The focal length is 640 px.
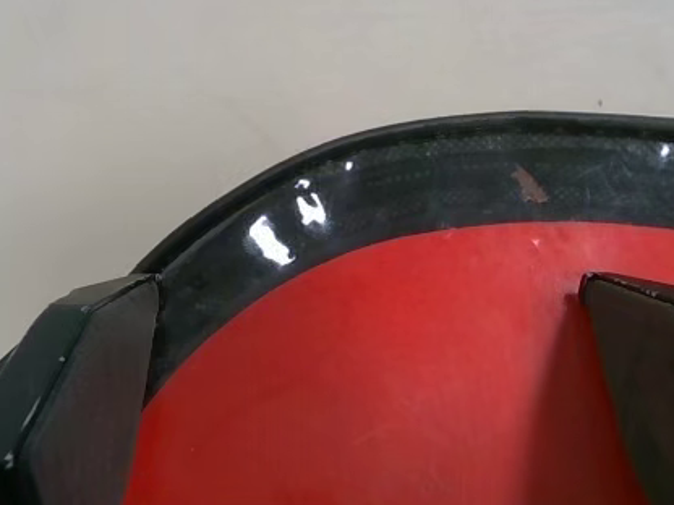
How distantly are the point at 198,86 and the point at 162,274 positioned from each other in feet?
0.19

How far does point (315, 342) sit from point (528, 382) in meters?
0.03

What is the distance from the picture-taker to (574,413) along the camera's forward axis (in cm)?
9.7

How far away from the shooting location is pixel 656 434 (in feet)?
0.27

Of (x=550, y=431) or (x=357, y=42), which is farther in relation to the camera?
(x=357, y=42)

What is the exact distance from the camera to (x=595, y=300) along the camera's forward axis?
103 millimetres

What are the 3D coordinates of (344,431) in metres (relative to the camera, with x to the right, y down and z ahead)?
(0.001, 0.027, 0.098)

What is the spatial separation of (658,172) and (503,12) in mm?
60

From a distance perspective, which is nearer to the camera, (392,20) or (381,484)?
(381,484)

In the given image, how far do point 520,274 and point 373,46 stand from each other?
0.07 m

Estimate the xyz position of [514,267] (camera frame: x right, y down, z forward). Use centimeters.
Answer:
(3.0, 0.3, 10.9)

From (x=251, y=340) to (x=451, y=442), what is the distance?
35 millimetres

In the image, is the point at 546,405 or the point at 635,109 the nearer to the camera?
the point at 546,405

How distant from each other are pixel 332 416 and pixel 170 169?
0.221 feet

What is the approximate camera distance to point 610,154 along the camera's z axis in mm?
114

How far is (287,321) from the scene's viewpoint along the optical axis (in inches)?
4.14

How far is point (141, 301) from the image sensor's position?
0.09 metres

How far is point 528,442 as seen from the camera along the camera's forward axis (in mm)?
97

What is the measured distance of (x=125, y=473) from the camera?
0.08 m

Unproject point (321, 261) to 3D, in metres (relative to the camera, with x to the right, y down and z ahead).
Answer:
(-0.003, 0.001, 0.110)

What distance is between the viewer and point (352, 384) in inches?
3.97
